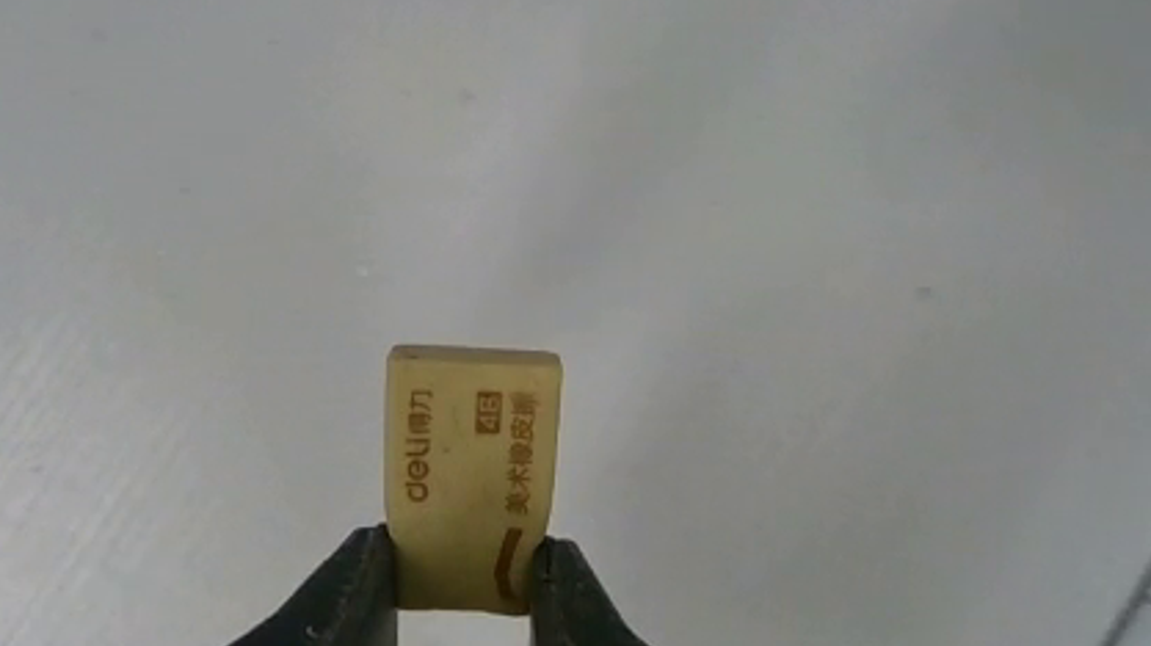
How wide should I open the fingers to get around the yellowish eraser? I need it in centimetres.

Close to 2.1 cm.

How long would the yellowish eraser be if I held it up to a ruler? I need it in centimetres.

I'd say 3.4 cm.

